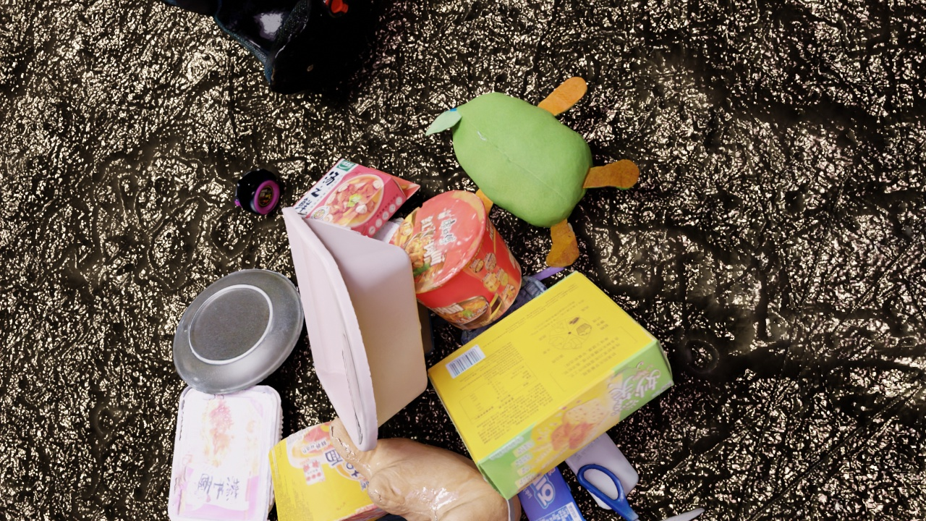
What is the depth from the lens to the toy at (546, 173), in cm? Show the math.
Edges: (452, 108), (570, 265)
Real size parallel to the image plane: about 23.3 cm
Size in the image = sqrt((570 - 452)^2 + (265 - 108)^2) = 196 px
Focal length: about 660 px
Depth = focal length * real size / size in the image = 660 * 23.3 / 196 = 78.5 cm
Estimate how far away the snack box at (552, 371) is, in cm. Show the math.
Edges: (468, 451), (645, 329)
Real size parallel to the image plane: about 22.6 cm
Size in the image = sqrt((645 - 468)^2 + (451 - 329)^2) = 215 px
Depth = focal length * real size / size in the image = 660 * 22.6 / 215 = 69.4 cm
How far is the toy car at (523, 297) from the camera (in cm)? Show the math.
Edges: (460, 338), (544, 283)
Real size parallel to the image plane: about 11.8 cm
Size in the image = sqrt((544 - 460)^2 + (338 - 283)^2) = 100 px
Depth = focal length * real size / size in the image = 660 * 11.8 / 100 = 77.9 cm
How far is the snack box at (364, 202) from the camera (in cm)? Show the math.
Edges: (293, 207), (419, 185)
Real size parallel to the image plane: about 15.6 cm
Size in the image = sqrt((419 - 293)^2 + (207 - 185)^2) = 128 px
Depth = focal length * real size / size in the image = 660 * 15.6 / 128 = 80.4 cm
